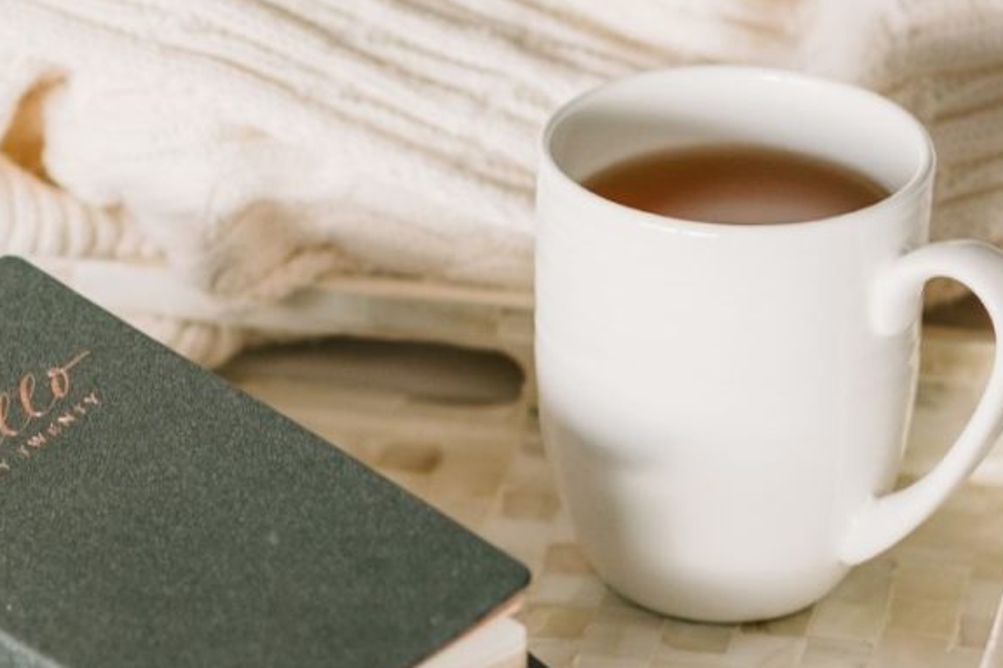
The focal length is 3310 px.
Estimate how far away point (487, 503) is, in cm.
84.2
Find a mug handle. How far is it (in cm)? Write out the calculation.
Position in the image: (996, 396)
Edge pixels: (888, 546), (989, 246)
Apparent span = √((989 - 888)² + (546 - 246)²) = 317 px
Real span ≈ 7.0 cm
Depth = focal length · real span / apparent span = 3310 · 7.0 / 317 = 73.1 cm
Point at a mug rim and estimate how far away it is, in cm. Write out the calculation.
Position in the image: (761, 79)
Edge pixels: (543, 143), (935, 157)
Apparent span = √((935 - 543)² + (157 - 143)²) = 392 px
Real span ≈ 8.8 cm
Depth = focal length · real span / apparent span = 3310 · 8.8 / 392 = 74.3 cm
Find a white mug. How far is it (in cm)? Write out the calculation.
Position in the image: (749, 346)
Edge pixels: (743, 72), (749, 618)
Apparent span = √((749 - 743)² + (618 - 72)²) = 546 px
Real span ≈ 12.4 cm
Depth = focal length · real span / apparent span = 3310 · 12.4 / 546 = 75.2 cm
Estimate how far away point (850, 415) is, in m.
0.745
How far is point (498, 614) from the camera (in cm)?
69.0
